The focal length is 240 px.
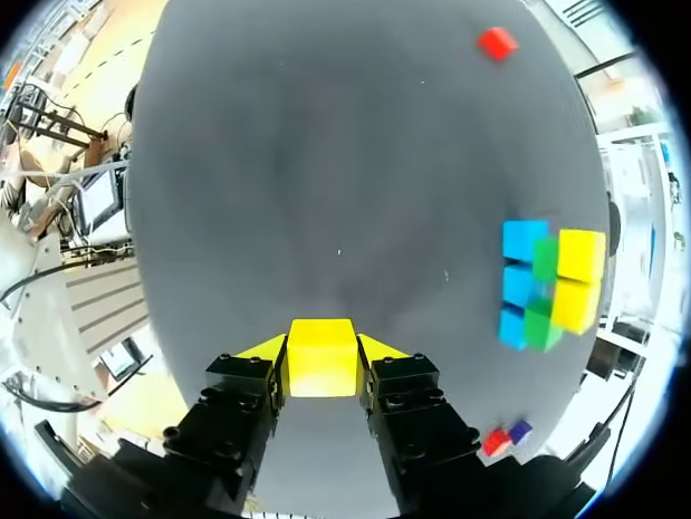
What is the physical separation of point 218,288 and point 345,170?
4.37 inches

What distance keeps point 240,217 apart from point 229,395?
10.5cm

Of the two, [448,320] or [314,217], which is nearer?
[314,217]

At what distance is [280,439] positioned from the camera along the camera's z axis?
16.0 centimetres

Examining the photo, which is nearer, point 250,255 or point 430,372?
point 430,372

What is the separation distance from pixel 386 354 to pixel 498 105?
0.753 ft

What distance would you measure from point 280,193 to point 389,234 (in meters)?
0.07

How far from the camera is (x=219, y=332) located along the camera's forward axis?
0.459 feet

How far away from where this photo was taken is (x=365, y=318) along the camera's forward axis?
15.4cm

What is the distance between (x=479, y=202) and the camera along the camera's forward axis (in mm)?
157

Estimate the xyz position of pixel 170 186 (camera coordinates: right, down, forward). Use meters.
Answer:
(-0.117, -0.048, 0.121)

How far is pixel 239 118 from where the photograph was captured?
0.12 metres

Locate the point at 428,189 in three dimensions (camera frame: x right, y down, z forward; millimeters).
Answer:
(57, -47, 149)

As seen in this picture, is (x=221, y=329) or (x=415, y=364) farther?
(x=221, y=329)

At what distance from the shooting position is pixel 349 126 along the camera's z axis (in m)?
0.14

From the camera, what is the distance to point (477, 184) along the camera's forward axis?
155mm

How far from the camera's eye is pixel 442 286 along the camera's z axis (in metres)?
0.16
